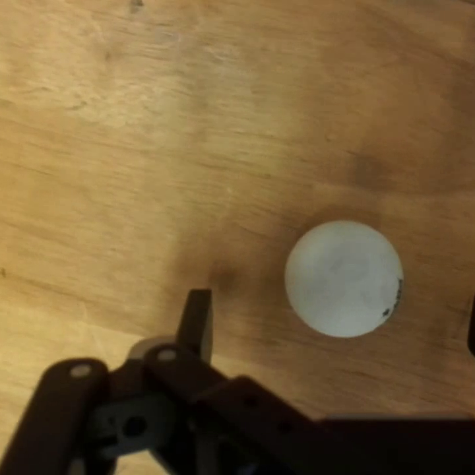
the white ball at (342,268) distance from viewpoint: 160 mm
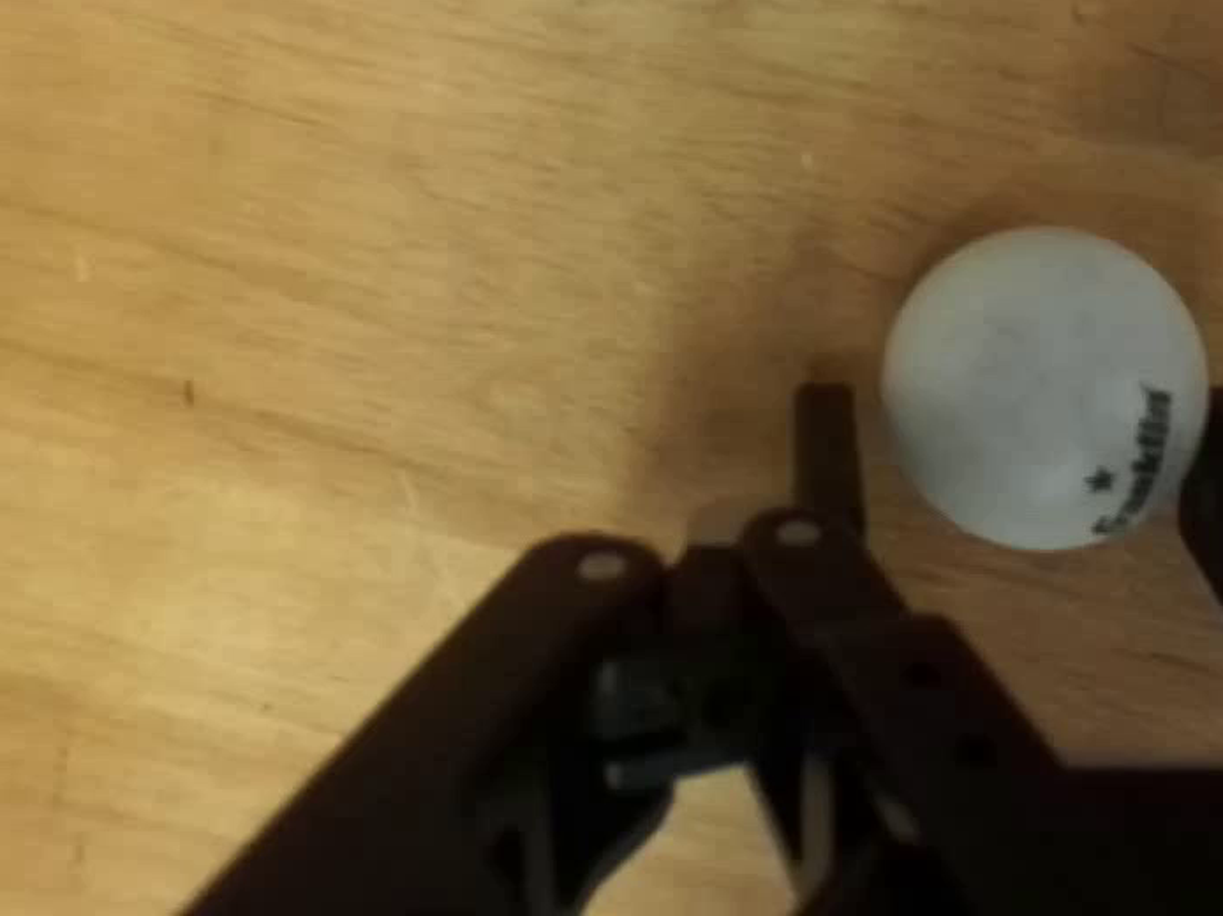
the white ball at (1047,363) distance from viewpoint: 153 mm
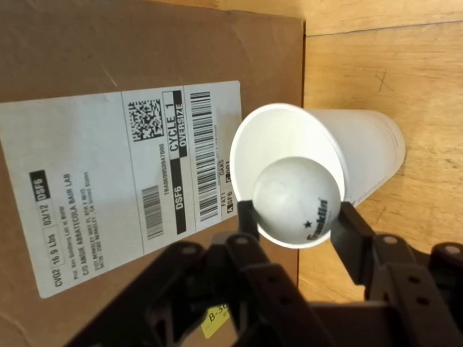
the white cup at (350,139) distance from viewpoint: 195 mm
